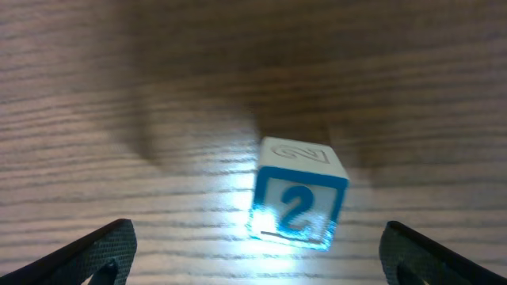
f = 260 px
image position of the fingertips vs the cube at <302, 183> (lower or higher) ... lower
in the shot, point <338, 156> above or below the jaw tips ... above
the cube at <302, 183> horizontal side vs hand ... right
